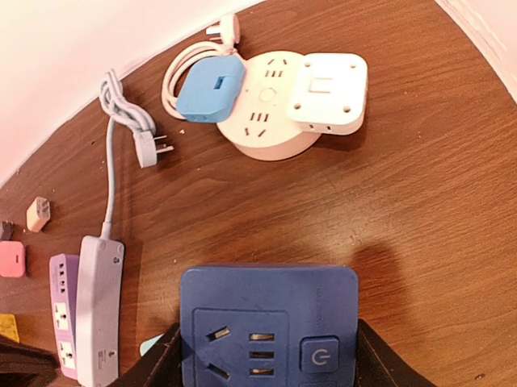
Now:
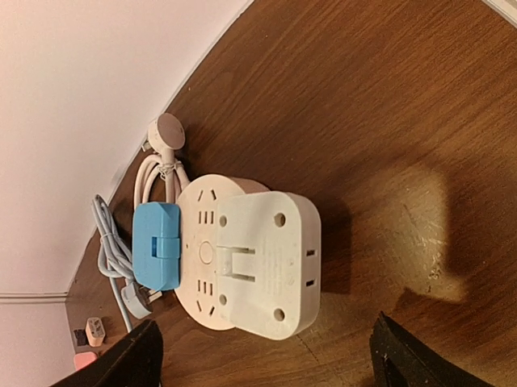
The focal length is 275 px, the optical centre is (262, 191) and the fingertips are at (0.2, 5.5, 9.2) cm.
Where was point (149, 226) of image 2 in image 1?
[217, 70]
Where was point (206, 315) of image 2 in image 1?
[254, 137]
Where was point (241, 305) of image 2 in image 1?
[315, 107]
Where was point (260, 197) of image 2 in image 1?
[341, 55]
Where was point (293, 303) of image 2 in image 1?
[358, 104]
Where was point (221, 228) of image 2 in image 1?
[305, 68]
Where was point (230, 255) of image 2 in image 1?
[310, 82]
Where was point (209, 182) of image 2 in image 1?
[282, 55]
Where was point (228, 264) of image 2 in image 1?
[307, 86]
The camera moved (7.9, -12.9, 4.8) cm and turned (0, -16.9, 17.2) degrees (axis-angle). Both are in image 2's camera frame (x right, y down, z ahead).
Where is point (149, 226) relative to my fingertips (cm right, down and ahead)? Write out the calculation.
Same point in image 1: (217, 70)
Lens distortion: too large to triangulate
Depth ≈ 18.9 cm
Right of the camera ≈ -8.3 cm
Down from the camera ≈ 2.5 cm
Offset = (right, down, depth) - fingertips = (-8.3, 2.5, 18.9) - (0.2, 5.5, 9.2) = (-8.5, -3.0, 9.7) cm
If I closed now, would that point be between the fingertips? no
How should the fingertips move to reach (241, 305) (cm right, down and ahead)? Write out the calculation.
Same point in image 1: (315, 107)
Lens distortion: small
Corrected for the turn = (315, 107) rotated by (0, 16.9, -17.2) degrees = (374, 73)
Parallax in y = 73 - 305 = -232 px
Pixels from centre = 73 - 191 = -118 px
Depth = (focal length × move down - pixels from centre × move ahead) / parallax = (275 × (-12.9) - (-118) × 4.8) / (-232) = (-3547.5 - (-566.4)) / (-232) = -2981.1 / (-232) = 12.8 cm
Right of the camera ≈ -1.0 cm
Down from the camera ≈ 5.6 cm
Offset = (right, down, depth) - fingertips = (-1.0, 5.6, 12.8) - (0.2, 5.5, 9.2) = (-1.2, 0.1, 3.6) cm
If I closed now, would that point be between the fingertips? no
